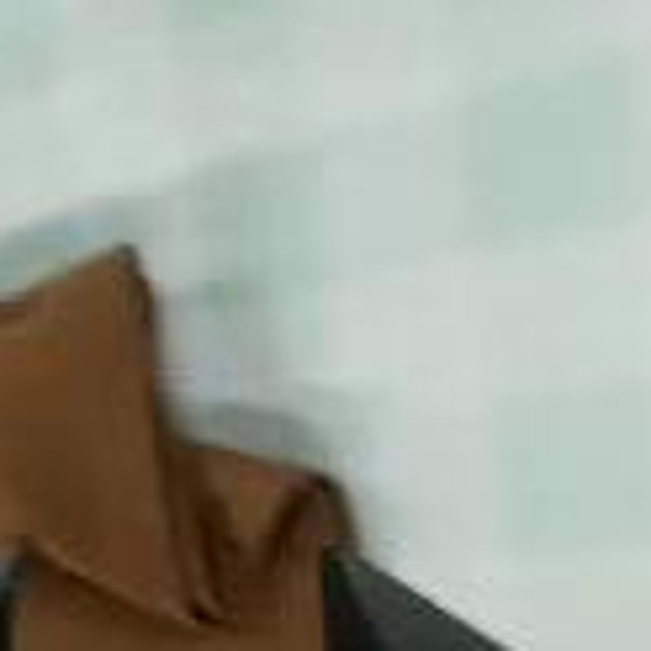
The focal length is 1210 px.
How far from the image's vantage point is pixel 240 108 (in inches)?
13.32

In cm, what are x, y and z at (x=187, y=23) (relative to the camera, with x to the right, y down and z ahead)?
(-3.9, -8.6, 34.4)

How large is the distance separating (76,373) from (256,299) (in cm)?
5.6

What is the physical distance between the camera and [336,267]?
0.329 meters

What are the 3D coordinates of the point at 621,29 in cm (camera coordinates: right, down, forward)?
(6.8, -6.9, 29.7)

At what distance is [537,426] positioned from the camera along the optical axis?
1.013ft

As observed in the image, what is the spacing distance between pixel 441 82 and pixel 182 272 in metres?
0.091

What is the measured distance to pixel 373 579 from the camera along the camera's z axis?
0.180 meters

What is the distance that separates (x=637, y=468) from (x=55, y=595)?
0.168m

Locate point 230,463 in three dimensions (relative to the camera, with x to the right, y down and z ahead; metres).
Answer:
(-0.027, 0.039, 0.339)

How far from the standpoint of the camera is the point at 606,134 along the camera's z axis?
11.77 inches

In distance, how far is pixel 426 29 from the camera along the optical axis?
31.6 centimetres

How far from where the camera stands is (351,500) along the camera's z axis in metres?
0.331

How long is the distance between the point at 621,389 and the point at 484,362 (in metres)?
0.033

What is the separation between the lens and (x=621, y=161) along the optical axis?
0.977 ft

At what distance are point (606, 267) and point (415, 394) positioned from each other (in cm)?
5.7

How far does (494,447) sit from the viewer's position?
0.313m

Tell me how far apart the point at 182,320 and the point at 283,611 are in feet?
0.287
